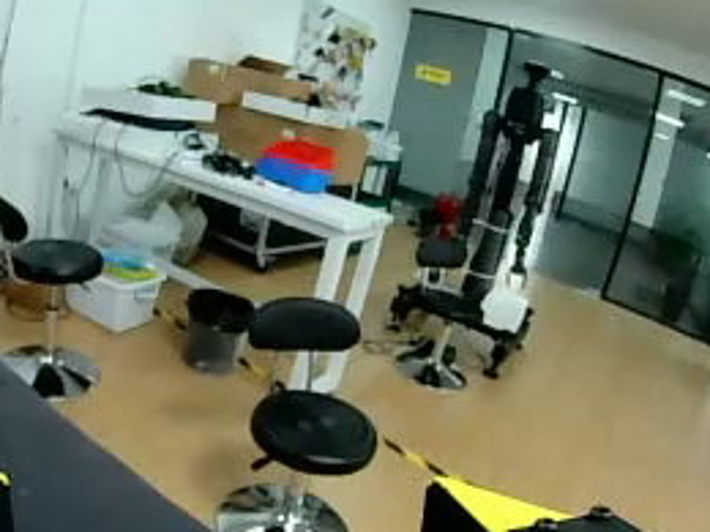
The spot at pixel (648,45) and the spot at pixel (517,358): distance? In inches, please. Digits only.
145.6

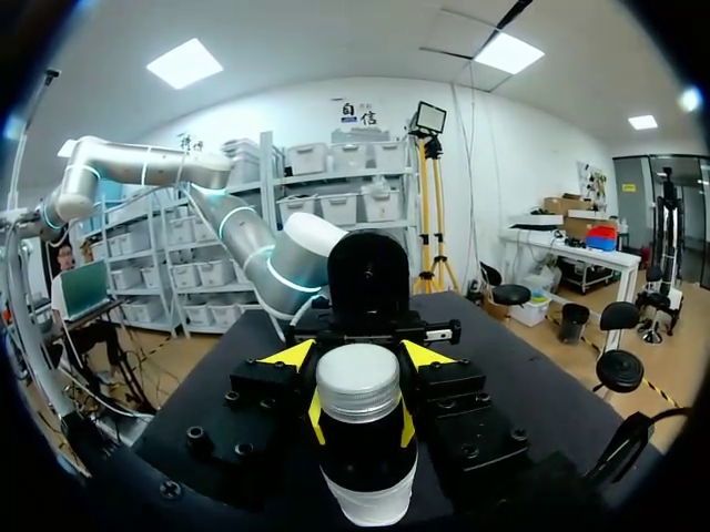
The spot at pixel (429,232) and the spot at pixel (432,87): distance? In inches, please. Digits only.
67.0

